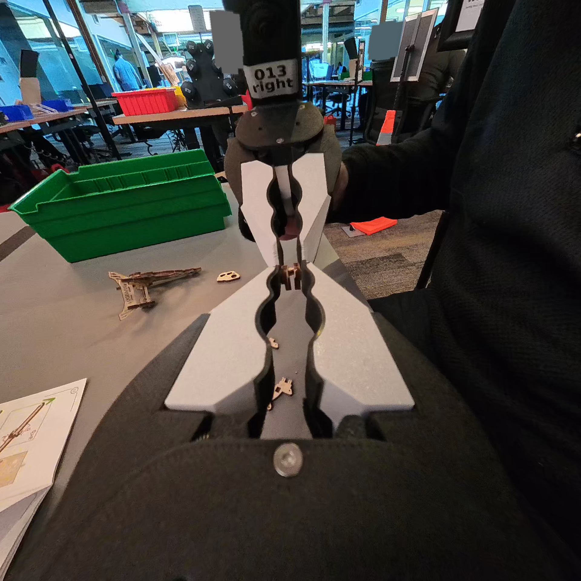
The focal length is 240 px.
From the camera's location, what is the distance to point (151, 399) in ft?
0.211

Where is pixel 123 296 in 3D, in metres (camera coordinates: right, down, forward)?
(-0.196, 0.007, 0.287)

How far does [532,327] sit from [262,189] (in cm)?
19.6

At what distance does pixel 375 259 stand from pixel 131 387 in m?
1.577

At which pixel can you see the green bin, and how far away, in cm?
(125,204), 37.5 cm

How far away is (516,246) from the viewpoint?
161mm

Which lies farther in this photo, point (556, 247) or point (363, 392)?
point (556, 247)

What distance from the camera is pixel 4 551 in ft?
0.469

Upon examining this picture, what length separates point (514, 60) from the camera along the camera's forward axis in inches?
6.29

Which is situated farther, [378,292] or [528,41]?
[378,292]

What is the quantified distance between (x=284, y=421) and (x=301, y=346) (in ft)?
0.249

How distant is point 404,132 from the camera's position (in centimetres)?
207.8

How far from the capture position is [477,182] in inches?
7.58

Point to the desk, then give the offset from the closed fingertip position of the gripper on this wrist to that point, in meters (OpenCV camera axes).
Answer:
[63,330], offset (-0.275, 0.064, 0.143)

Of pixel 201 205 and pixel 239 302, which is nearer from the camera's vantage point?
pixel 239 302

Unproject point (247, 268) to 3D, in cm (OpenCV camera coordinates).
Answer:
(-6.4, -3.2, 36.5)

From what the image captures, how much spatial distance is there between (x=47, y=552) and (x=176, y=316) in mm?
278

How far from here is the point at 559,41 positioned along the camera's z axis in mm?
135

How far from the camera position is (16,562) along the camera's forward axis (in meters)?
0.150

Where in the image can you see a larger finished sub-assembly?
[147, 287]
